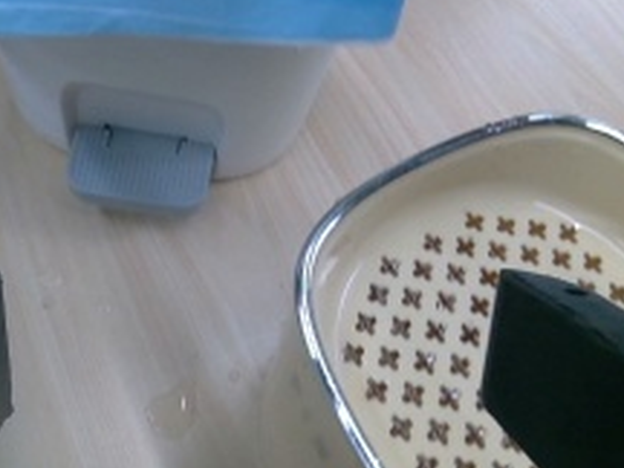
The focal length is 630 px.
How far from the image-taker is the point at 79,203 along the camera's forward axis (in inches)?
12.09

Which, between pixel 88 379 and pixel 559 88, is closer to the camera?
pixel 88 379

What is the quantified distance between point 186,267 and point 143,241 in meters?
0.026

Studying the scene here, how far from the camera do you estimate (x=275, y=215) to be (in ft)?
1.089

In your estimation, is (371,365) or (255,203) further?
(255,203)

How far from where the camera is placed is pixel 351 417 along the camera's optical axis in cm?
16.0

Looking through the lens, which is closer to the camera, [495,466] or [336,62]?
[495,466]

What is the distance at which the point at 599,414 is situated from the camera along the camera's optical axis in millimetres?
83

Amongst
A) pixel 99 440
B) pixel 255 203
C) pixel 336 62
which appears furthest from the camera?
pixel 336 62

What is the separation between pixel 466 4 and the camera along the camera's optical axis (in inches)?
17.42

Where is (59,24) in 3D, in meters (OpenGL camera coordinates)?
(-0.070, 0.058, -0.167)

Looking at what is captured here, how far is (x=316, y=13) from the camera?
6.12 inches

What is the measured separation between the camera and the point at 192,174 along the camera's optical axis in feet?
0.974

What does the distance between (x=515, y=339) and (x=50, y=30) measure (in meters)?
0.144

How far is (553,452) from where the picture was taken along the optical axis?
0.090 meters

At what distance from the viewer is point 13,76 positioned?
27.6 centimetres

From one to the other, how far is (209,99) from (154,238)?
3.13 inches

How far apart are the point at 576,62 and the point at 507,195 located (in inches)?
9.61

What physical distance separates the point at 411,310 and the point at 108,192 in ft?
0.497

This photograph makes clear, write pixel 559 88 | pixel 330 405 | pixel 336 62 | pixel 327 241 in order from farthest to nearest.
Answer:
pixel 559 88
pixel 336 62
pixel 327 241
pixel 330 405

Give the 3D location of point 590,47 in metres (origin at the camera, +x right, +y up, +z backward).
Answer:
(0.174, 0.119, -0.449)

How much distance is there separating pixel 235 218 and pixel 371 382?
152 mm

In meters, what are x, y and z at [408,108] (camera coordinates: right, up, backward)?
(0.054, 0.073, -0.389)
